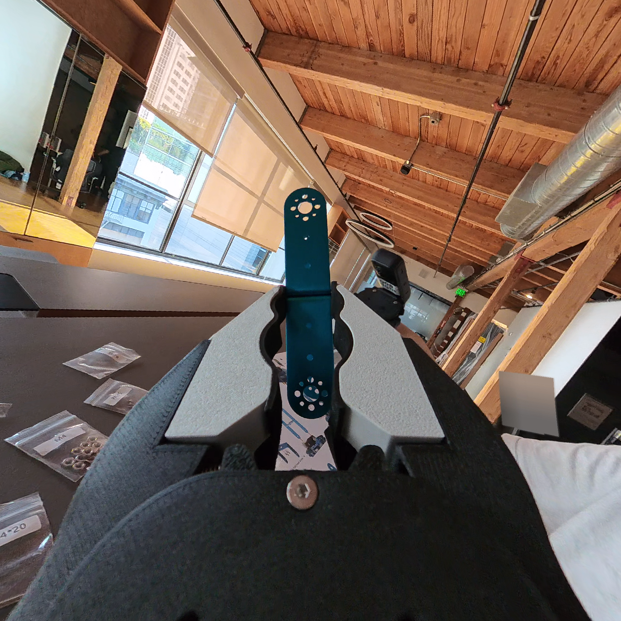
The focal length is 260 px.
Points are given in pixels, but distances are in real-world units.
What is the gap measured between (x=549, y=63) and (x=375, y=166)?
10.572 ft

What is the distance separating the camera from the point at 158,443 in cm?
6.3

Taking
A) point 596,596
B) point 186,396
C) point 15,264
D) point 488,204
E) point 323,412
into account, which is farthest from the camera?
point 488,204

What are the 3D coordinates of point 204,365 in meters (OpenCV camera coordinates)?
(-0.034, 0.018, 0.084)

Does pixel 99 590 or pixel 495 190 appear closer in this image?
pixel 99 590

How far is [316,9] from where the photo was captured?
2.50 metres

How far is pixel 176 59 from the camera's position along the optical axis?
2.64 meters

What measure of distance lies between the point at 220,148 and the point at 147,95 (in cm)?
99.1

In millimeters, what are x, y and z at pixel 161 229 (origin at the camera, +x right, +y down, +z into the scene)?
(-2112, -1151, 3686)

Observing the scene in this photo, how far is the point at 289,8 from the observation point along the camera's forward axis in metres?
2.65

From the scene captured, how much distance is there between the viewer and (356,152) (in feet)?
16.02

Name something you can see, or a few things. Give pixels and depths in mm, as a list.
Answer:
- dark blue metal bracket [306,248]: 137 mm

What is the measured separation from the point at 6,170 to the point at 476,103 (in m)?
3.73

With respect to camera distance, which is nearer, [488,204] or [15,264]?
[15,264]

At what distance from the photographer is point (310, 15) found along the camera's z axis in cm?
259.7

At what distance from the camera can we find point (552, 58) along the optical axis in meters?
1.90

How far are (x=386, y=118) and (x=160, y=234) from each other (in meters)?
3.52

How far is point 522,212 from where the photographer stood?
2617 mm
